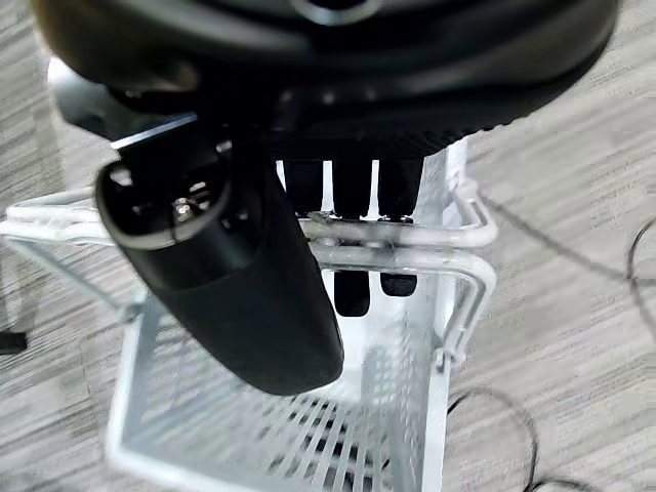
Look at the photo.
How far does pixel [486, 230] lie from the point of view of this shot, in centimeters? 12 cm
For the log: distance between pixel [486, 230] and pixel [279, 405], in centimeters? 34 cm
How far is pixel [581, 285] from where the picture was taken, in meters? 0.56 m
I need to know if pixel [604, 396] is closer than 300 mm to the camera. no
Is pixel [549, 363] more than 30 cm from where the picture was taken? yes
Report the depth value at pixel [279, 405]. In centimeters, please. 38 cm
